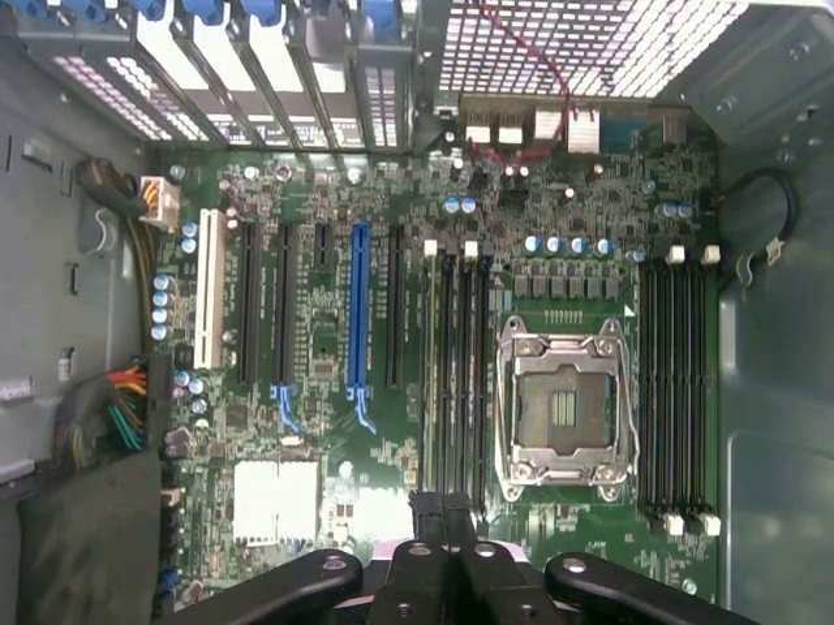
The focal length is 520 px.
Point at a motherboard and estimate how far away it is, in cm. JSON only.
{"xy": [386, 328], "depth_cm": 29.2}
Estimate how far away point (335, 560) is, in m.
0.09
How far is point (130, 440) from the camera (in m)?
0.26
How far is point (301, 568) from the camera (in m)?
0.09
